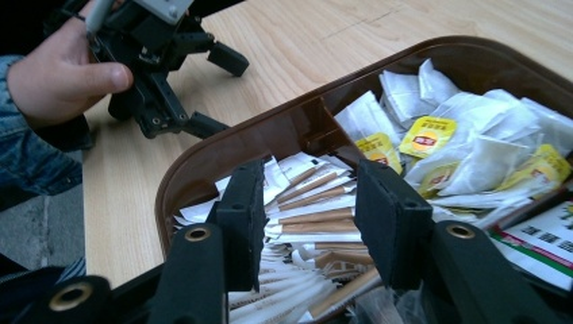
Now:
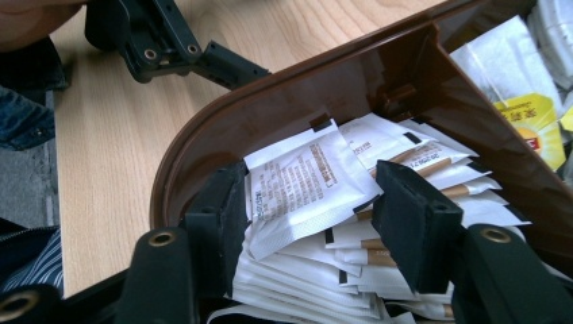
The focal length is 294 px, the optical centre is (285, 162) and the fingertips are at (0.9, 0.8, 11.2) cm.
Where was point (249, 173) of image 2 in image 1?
[219, 193]
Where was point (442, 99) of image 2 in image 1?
[343, 140]
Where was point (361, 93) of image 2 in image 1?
[293, 138]
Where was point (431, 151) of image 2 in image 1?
[326, 169]
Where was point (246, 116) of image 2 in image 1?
[216, 154]
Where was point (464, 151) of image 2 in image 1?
[345, 168]
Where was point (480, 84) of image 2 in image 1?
[355, 129]
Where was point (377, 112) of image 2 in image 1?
[305, 151]
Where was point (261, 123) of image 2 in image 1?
[226, 159]
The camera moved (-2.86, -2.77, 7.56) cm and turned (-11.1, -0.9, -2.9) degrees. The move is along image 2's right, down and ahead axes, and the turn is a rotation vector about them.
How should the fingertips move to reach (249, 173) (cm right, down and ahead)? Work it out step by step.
Match in image 1: (219, 193)
Lens distortion: small
With the camera's turn undone = (219, 193) rotated by (11.1, 0.9, 2.9) degrees = (224, 133)
Parallax in y = 133 - 173 = -40 px
Pixels from centre = 133 - 162 = -29 px
Depth = (focal length × move down - pixels from centre × move ahead) / parallax = (294 × (-2.77) - (-29) × 7.56) / (-40) = (-814.38 - (-219.24)) / (-40) = -595.14 / (-40) = 14.9 cm
Right of the camera = (x - centre x) × depth / focal length = (249 - 285) × 14.9 / 294 = -1.8 cm
Down from the camera = (y - centre y) × depth / focal length = (173 - 162) × 14.9 / 294 = 0.6 cm
From the fingertips = (right, down, depth) - fingertips = (-1.8, 0.6, 14.9) - (0.9, 0.8, 11.2) = (-2.7, -0.2, 3.7) cm
Would the fingertips close on that exact spot? no
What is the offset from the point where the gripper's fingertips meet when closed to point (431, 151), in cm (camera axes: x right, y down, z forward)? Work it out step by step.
Match in image 1: (326, 169)
Lens distortion: small
With the camera's turn undone = (326, 169) rotated by (11.1, 0.9, 2.9) degrees = (332, 114)
Parallax in x = 332 - 431 = -99 px
Pixels from centre = 332 - 285 = 47 px
Depth = (focal length × move right - pixels from centre × move ahead) / parallax = (294 × (-2.86) - 47 × 7.56) / (-99) = (-840.84 - 355.32) / (-99) = -1196.16 / (-99) = 12.1 cm
Right of the camera = (x - centre x) × depth / focal length = (431 - 285) × 12.1 / 294 = 6.0 cm
Down from the camera = (y - centre y) × depth / focal length = (151 - 162) × 12.1 / 294 = -0.5 cm
From the fingertips = (right, down, depth) - fingertips = (6.0, -0.5, 12.1) - (0.9, 0.8, 11.2) = (5.1, -1.3, 0.9) cm
Would the fingertips close on that exact spot? no
